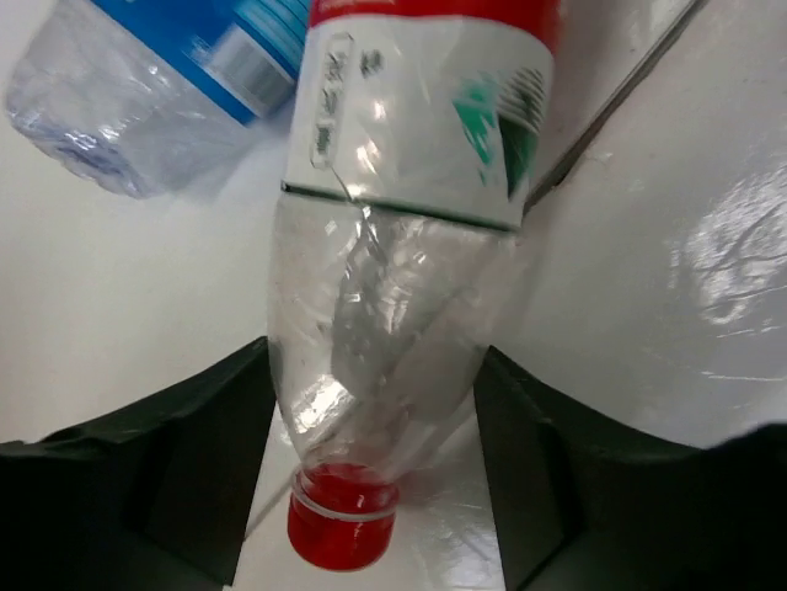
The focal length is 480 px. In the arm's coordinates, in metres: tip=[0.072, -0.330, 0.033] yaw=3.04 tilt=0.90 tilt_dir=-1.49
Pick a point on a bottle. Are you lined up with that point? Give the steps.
Bottle: at (416, 123)
Going straight down, the gripper lands at: (373, 354)
Offset right in the image ≈ 0.022 m
Offset up in the image ≈ 0.053 m
Image right, in the arm's axes = (cos(yaw), sin(yaw)) = (cos(3.04), sin(3.04)) = (-0.995, 0.101)
Image up, in the arm's axes = (-sin(yaw), cos(yaw)) = (-0.101, -0.995)
Move = offset right * image right + offset up * image up = 0.022 * (-0.995, 0.101) + 0.053 * (-0.101, -0.995) = (-0.027, -0.051) m
Goal = tip + move = (0.072, -0.330) + (-0.027, -0.051) = (0.045, -0.381) m
Length of the move = sqrt((-0.027)^2 + (-0.051)^2) = 0.058 m
Lined up (within 0.02 m)? 0.058 >= 0.02, so no
